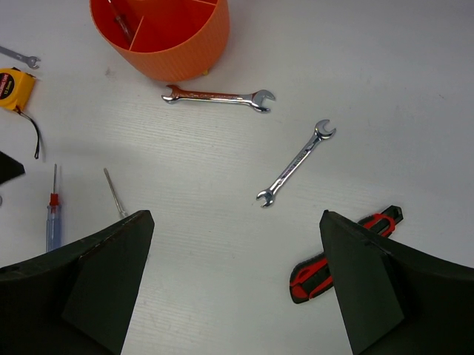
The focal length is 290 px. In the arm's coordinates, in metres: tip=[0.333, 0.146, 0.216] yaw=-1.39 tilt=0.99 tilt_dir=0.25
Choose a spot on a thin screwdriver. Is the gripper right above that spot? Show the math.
Thin screwdriver: pixel (119, 19)
Going straight down, the gripper lands at: (256, 216)
Gap right in the picture ≈ -0.155 m
Gap up in the picture ≈ 0.231 m
Picture right, in the arm's axes = (cos(yaw), sin(yaw)) = (cos(-1.39), sin(-1.39)) = (0.180, -0.984)
Picture up, in the arm's axes = (-sin(yaw), cos(yaw)) = (0.984, 0.180)
Move = gap right × picture right + gap up × picture up = -0.155 × (0.180, -0.984) + 0.231 × (0.984, 0.180) = (0.199, 0.194) m
Goal = tip + move = (0.333, 0.146) + (0.199, 0.194) = (0.532, 0.340) m
Distance to move = √(0.199² + 0.194²) = 0.278 m
Lined up (within 0.02 m)? 0.278 ≥ 0.02, so no
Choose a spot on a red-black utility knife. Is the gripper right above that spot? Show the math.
Red-black utility knife: pixel (315, 276)
Going straight down, the gripper lands at: (256, 216)
Gap right in the picture ≈ 0.066 m
Gap up in the picture ≈ -0.067 m
Picture right, in the arm's axes = (cos(yaw), sin(yaw)) = (cos(-1.39), sin(-1.39)) = (0.180, -0.984)
Picture up, in the arm's axes = (-sin(yaw), cos(yaw)) = (0.984, 0.180)
Move = gap right × picture right + gap up × picture up = 0.066 × (0.180, -0.984) + (-0.067) × (0.984, 0.180) = (-0.054, -0.077) m
Goal = tip + move = (0.333, 0.146) + (-0.054, -0.077) = (0.279, 0.069) m
Distance to move = √((-0.054)² + (-0.077)²) = 0.094 m
Lined up (within 0.02 m)? 0.094 ≥ 0.02, so no
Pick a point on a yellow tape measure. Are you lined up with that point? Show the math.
Yellow tape measure: pixel (13, 88)
Going straight down, the gripper lands at: (256, 216)
Gap right in the picture ≈ -0.334 m
Gap up in the picture ≈ 0.177 m
Picture right, in the arm's axes = (cos(yaw), sin(yaw)) = (cos(-1.39), sin(-1.39)) = (0.180, -0.984)
Picture up, in the arm's axes = (-sin(yaw), cos(yaw)) = (0.984, 0.180)
Move = gap right × picture right + gap up × picture up = -0.334 × (0.180, -0.984) + 0.177 × (0.984, 0.180) = (0.114, 0.361) m
Goal = tip + move = (0.333, 0.146) + (0.114, 0.361) = (0.447, 0.507) m
Distance to move = √(0.114² + 0.361²) = 0.379 m
Lined up (within 0.02 m)? 0.379 ≥ 0.02, so no
